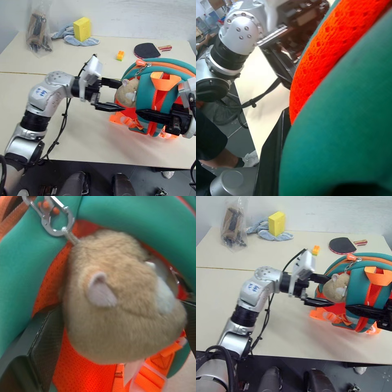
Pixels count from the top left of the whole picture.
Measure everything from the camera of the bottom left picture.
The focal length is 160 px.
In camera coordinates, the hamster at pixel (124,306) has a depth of 70 mm.
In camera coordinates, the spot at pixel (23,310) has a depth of 75 mm.
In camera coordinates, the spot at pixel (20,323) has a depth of 75 mm.
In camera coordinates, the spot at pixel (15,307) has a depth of 74 mm.
